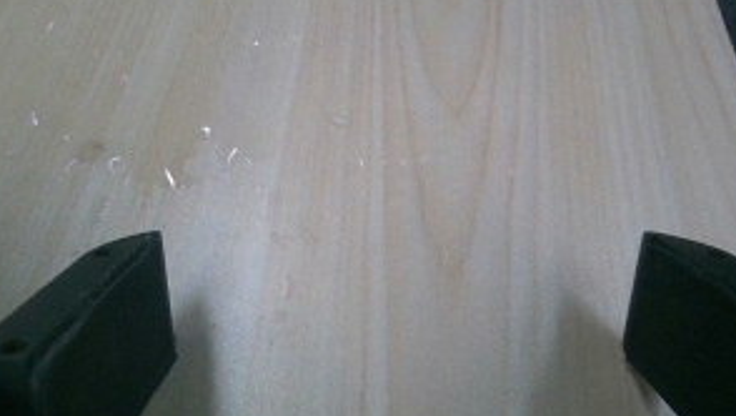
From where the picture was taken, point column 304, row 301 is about eleven centimetres away.
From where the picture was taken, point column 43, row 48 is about fourteen centimetres away.
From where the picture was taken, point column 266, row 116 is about thirteen centimetres away.
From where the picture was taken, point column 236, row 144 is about twelve centimetres away.
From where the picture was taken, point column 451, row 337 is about ten centimetres away.
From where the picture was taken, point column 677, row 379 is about eight centimetres away.
